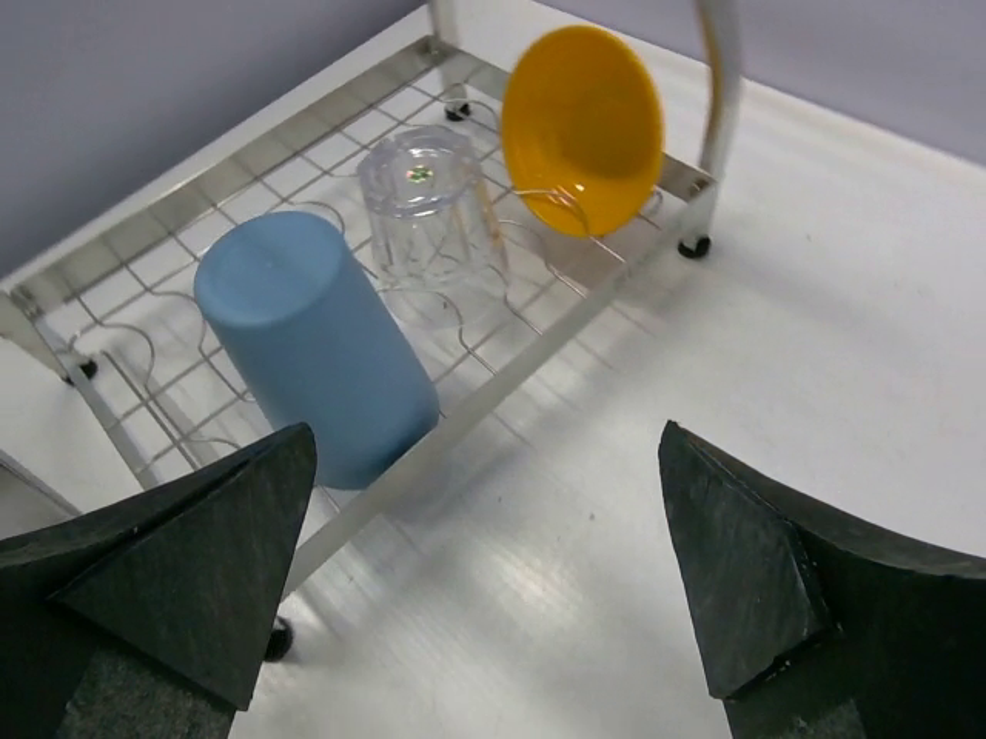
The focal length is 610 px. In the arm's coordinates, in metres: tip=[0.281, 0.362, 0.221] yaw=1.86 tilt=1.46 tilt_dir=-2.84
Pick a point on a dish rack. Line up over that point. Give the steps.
Dish rack: at (111, 308)
Spot straight below the gripper: (535, 617)
Gap right in the image: about -0.329 m
Gap up in the image: about 0.228 m
Image right, in the arm's axes = (cos(yaw), sin(yaw)) = (cos(1.86), sin(1.86)) = (-0.285, 0.958)
Image up, in the arm's axes = (-sin(yaw), cos(yaw)) = (-0.958, -0.285)
Move = gap right * image right + gap up * image up = -0.329 * (-0.285, 0.958) + 0.228 * (-0.958, -0.285) = (-0.125, -0.380) m
New position = tip + move = (0.281, 0.362) + (-0.125, -0.380) = (0.156, -0.018) m
Length of the move = sqrt((-0.125)^2 + (-0.380)^2) = 0.400 m
Lined up to begin with (within 0.02 m)? 0.400 >= 0.02, so no
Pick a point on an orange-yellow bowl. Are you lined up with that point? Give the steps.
Orange-yellow bowl: at (583, 119)
Spot straight below the gripper: (535, 617)
Gap right in the image: about 0.042 m
Gap up in the image: about 0.299 m
Image right, in the arm's axes = (cos(yaw), sin(yaw)) = (cos(1.86), sin(1.86)) = (-0.285, 0.958)
Image up, in the arm's axes = (-sin(yaw), cos(yaw)) = (-0.958, -0.285)
Move = gap right * image right + gap up * image up = 0.042 * (-0.285, 0.958) + 0.299 * (-0.958, -0.285) = (-0.298, -0.045) m
New position = tip + move = (0.281, 0.362) + (-0.298, -0.045) = (-0.017, 0.317) m
Length of the move = sqrt((-0.298)^2 + (-0.045)^2) = 0.301 m
Lined up (within 0.02 m)? 0.301 >= 0.02, so no
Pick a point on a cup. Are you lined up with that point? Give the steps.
Cup: at (296, 314)
Spot straight below the gripper: (535, 617)
Gap right in the image: about -0.077 m
Gap up in the image: about 0.073 m
Image right, in the arm's axes = (cos(yaw), sin(yaw)) = (cos(1.86), sin(1.86)) = (-0.285, 0.958)
Image up, in the arm's axes = (-sin(yaw), cos(yaw)) = (-0.958, -0.285)
Move = gap right * image right + gap up * image up = -0.077 * (-0.285, 0.958) + 0.073 * (-0.958, -0.285) = (-0.048, -0.095) m
New position = tip + move = (0.281, 0.362) + (-0.048, -0.095) = (0.233, 0.267) m
Length of the move = sqrt((-0.048)^2 + (-0.095)^2) = 0.106 m
Lined up (within 0.02 m)? 0.106 >= 0.02, so no
